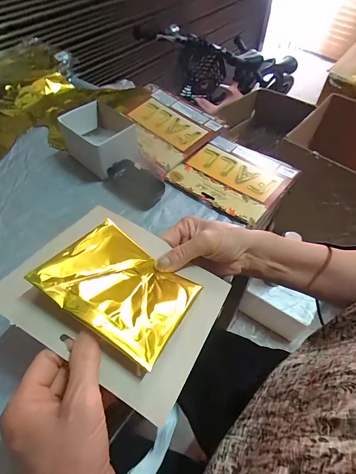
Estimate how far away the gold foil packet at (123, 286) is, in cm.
28.1
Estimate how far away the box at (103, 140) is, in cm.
53.6
